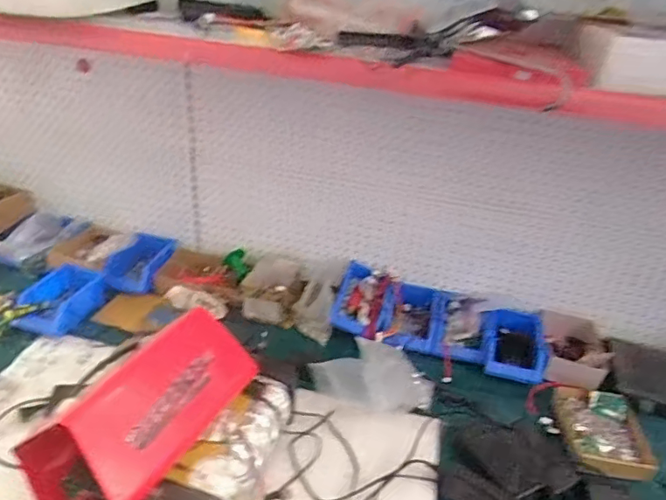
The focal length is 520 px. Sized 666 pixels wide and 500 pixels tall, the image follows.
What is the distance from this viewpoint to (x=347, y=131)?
1142 mm

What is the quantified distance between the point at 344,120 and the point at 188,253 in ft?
1.768

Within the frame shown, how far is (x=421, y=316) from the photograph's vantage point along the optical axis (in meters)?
1.284

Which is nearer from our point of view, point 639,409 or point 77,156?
point 639,409

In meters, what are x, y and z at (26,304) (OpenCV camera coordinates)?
(-0.660, 0.118, 1.127)

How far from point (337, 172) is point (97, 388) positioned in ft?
2.297

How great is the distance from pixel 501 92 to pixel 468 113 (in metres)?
0.347

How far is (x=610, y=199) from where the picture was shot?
1120 mm

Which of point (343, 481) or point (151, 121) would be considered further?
point (151, 121)

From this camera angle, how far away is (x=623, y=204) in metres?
1.119

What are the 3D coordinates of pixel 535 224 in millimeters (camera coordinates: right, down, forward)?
(454, -58, 1173)

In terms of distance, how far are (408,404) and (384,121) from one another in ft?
1.919

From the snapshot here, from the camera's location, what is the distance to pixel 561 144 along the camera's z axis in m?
1.093

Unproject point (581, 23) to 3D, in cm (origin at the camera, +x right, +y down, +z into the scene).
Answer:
(40.1, -36.6, 84.3)

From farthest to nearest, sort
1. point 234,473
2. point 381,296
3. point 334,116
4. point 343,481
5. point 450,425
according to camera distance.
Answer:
point 381,296 > point 334,116 > point 450,425 > point 343,481 > point 234,473

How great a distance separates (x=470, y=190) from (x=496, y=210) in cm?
7.4

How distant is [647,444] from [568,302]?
14.09 inches

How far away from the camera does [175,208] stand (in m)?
1.328

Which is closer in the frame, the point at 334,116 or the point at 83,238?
the point at 334,116

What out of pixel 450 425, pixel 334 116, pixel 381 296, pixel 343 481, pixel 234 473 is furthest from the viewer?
pixel 381 296

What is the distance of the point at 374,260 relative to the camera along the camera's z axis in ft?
4.198

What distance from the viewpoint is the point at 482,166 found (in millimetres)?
1135

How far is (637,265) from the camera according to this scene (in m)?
1.182
